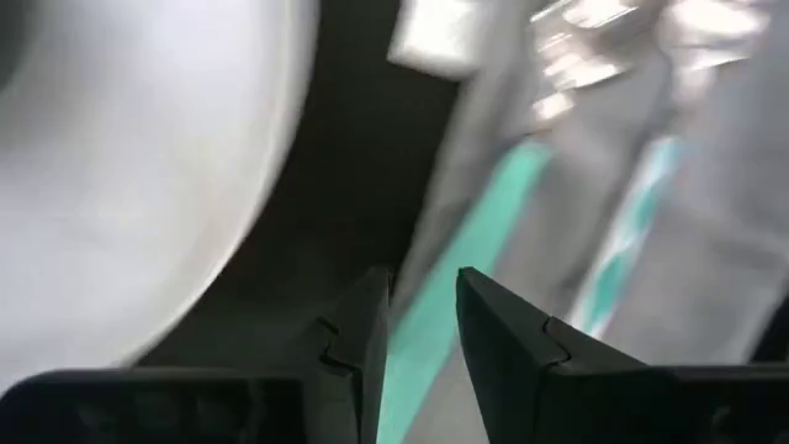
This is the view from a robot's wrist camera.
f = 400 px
- left or right to line up w/ the grey napkin near [493, 136]?
- Right
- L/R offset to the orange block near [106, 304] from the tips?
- Can't see any orange block
